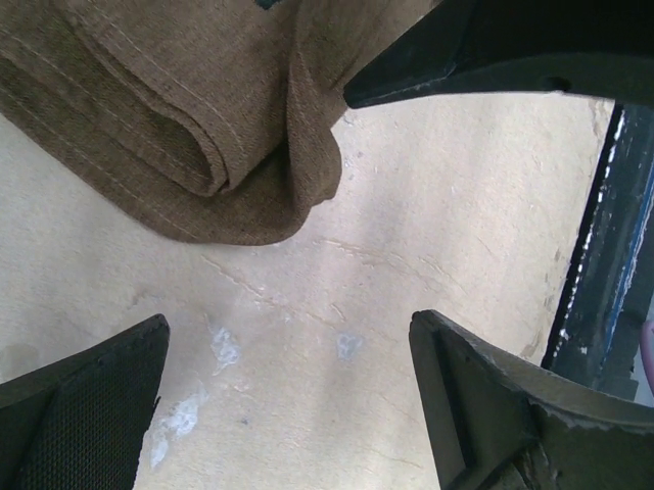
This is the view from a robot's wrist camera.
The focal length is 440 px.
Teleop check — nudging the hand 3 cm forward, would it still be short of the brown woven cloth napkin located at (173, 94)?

yes

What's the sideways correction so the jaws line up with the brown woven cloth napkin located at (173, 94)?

left by 4.4 cm

